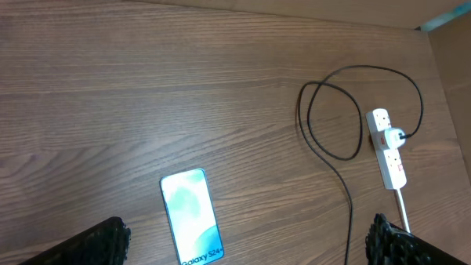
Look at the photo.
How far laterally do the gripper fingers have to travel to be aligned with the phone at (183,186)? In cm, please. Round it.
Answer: Left 11 centimetres
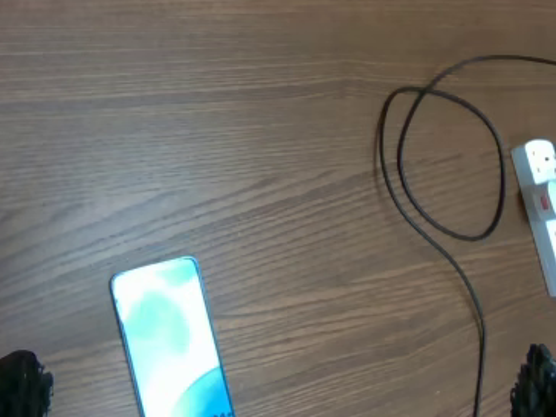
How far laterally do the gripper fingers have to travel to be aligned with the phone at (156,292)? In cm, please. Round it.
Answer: Left 11 centimetres
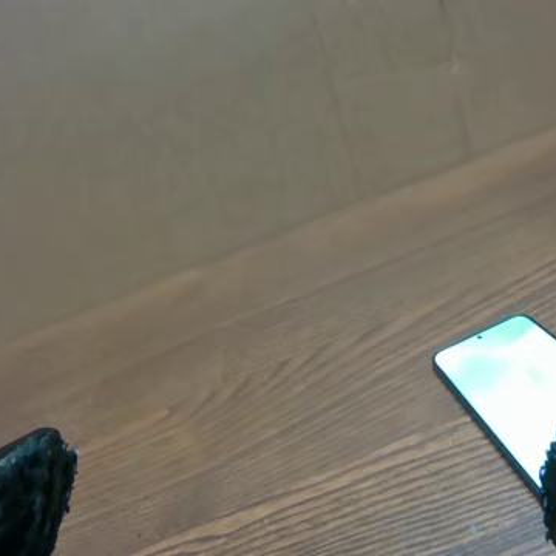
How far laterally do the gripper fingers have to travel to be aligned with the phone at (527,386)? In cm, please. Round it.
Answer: Right 13 centimetres
